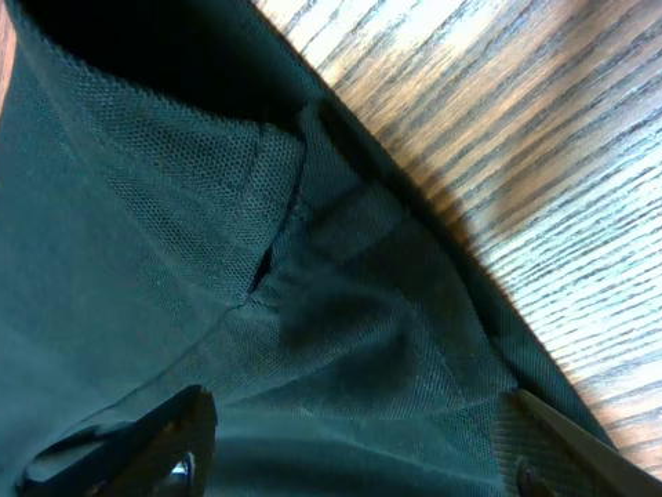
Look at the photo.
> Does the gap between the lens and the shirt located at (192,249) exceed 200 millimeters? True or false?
False
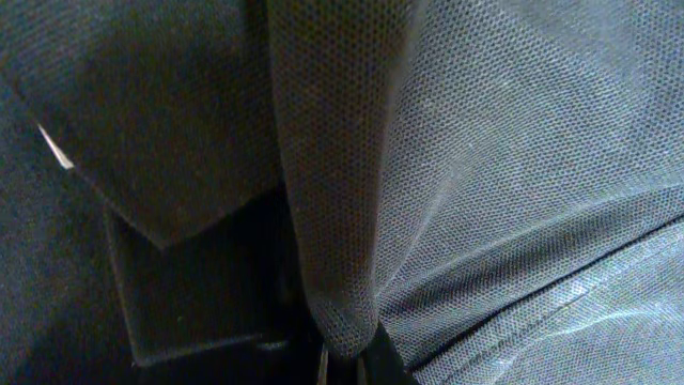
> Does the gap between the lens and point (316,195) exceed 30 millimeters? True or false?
True
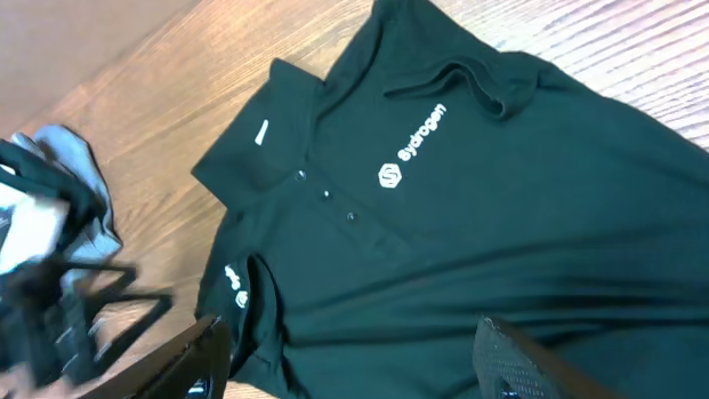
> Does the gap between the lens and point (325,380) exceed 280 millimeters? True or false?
True
